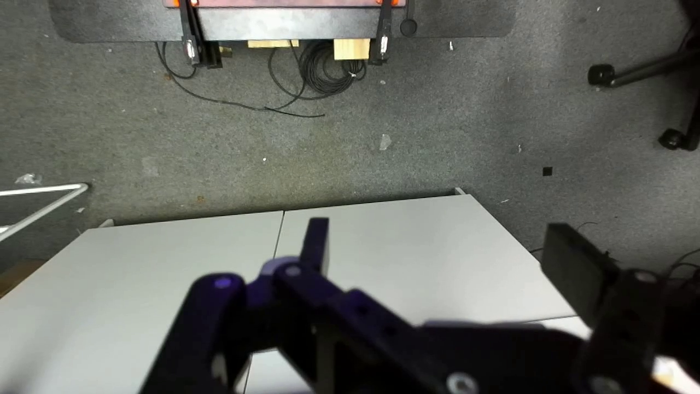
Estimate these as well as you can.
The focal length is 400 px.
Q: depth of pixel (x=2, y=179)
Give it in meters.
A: 1.34 m
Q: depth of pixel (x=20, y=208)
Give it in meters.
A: 1.37 m
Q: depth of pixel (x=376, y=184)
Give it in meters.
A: 1.47 m
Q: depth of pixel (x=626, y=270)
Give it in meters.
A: 0.12 m
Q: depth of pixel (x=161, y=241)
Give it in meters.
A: 1.19 m
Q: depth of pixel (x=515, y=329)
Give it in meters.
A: 0.10 m
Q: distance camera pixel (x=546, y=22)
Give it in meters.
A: 1.33 m
